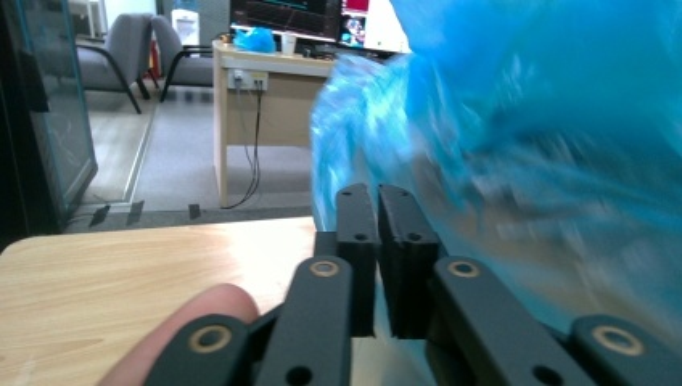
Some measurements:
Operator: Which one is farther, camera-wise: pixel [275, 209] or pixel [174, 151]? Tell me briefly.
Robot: I think pixel [174, 151].
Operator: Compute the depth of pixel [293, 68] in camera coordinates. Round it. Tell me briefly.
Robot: Maybe 1.6 meters.
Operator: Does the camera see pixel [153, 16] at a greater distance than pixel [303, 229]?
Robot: Yes.
